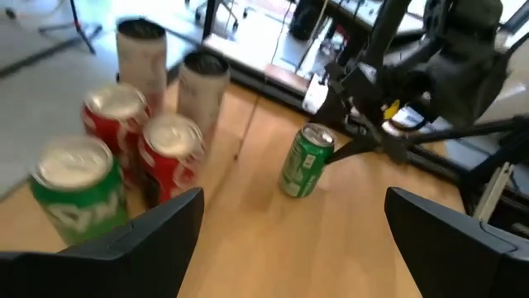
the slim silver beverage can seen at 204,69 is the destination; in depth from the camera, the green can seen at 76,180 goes farther
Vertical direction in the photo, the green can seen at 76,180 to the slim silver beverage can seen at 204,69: up.
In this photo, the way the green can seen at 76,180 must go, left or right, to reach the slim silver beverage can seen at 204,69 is right.
